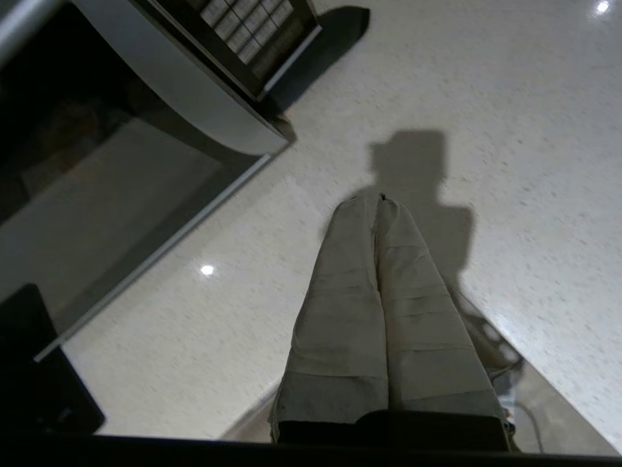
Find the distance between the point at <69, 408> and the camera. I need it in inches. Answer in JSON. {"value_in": 19.1}
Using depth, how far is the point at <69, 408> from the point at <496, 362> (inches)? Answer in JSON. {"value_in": 18.6}
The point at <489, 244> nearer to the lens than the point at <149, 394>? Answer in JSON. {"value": true}
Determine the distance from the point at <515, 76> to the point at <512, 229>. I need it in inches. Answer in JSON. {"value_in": 5.8}
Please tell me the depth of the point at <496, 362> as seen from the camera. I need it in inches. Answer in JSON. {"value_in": 14.4}
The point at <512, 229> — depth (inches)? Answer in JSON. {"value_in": 14.7}
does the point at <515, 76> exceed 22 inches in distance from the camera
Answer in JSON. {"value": false}
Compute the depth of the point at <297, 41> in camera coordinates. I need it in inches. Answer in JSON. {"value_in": 16.0}
